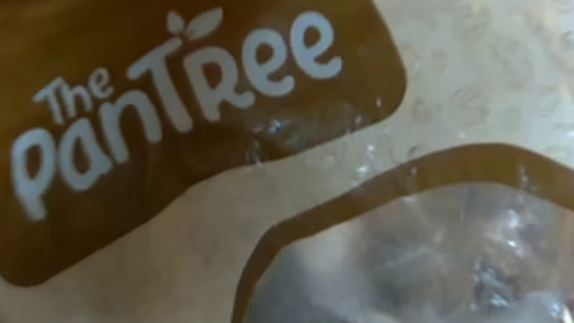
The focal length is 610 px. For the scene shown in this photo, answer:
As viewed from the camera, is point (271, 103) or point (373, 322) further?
point (373, 322)

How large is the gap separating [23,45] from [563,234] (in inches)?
3.76

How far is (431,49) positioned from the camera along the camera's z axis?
92mm

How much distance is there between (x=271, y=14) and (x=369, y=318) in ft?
0.18

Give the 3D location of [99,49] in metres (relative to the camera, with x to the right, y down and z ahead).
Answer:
(-0.028, -0.016, 0.088)

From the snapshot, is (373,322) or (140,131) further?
(373,322)

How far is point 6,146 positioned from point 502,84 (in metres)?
0.08

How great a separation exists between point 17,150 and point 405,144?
2.26 inches

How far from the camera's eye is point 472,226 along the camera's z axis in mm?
103

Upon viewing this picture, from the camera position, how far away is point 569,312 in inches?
5.28

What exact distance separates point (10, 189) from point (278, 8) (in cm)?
4.7

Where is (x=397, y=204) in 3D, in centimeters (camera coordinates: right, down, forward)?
(1.7, 0.7, 9.4)

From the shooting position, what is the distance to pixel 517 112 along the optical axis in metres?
0.10

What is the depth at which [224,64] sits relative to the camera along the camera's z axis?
84mm

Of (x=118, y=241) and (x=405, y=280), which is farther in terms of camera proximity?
(x=405, y=280)

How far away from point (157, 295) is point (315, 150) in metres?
0.03

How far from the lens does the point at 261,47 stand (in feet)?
0.28

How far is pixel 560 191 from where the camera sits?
0.345 feet

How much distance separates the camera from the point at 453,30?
0.306ft

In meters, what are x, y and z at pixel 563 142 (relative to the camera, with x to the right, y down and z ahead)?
(0.044, -0.003, 0.103)

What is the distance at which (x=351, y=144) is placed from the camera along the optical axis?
0.290ft
